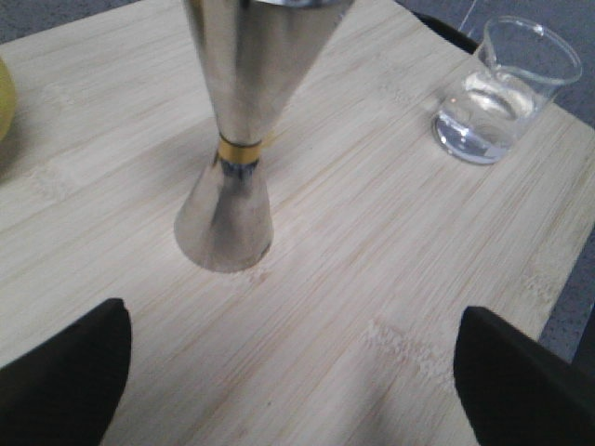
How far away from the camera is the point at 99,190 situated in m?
0.19

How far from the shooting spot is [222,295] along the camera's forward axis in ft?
0.58

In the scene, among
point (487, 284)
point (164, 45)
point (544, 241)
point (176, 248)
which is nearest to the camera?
point (176, 248)

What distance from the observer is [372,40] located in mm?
310

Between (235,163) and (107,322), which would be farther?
(235,163)

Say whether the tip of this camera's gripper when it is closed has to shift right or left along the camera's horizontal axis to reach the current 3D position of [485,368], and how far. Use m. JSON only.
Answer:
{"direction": "right", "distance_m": 0.041}

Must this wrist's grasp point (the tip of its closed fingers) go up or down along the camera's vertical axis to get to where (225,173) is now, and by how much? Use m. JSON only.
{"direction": "up", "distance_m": 0.044}

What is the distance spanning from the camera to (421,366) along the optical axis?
17.9 cm

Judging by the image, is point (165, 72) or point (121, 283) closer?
point (121, 283)

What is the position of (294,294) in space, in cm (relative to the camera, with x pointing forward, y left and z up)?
(18.5, 0.2, -3.6)

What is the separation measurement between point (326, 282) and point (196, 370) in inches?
2.45

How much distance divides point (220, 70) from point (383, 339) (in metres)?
0.12

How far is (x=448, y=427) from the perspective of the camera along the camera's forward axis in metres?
0.17

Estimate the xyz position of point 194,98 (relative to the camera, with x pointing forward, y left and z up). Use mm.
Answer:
(238, 53, 55)

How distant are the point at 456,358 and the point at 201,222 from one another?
4.03 inches

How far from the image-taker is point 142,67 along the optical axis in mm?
242

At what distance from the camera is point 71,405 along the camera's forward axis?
0.08m

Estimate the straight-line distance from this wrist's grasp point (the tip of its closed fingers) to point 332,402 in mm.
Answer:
61

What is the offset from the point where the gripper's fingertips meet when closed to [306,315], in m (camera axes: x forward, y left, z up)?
(0.064, -0.004, -0.011)

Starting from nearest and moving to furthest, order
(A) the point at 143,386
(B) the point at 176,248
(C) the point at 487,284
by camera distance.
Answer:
(A) the point at 143,386 < (B) the point at 176,248 < (C) the point at 487,284

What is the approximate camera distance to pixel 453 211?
233 millimetres

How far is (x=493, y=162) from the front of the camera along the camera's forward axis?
259mm

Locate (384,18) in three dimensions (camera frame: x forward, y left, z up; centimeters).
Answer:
(33.0, -6.2, 13.3)

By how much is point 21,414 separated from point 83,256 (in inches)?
4.35

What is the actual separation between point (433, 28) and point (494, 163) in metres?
0.15

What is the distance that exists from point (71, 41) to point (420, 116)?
0.643ft
